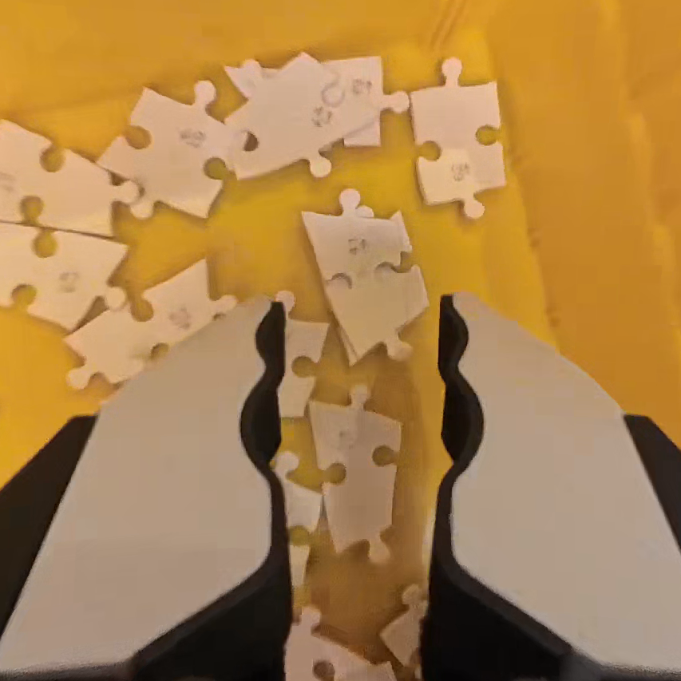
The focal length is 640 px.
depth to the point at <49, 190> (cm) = 16.4
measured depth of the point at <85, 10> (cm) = 13.2
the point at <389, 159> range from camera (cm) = 17.4
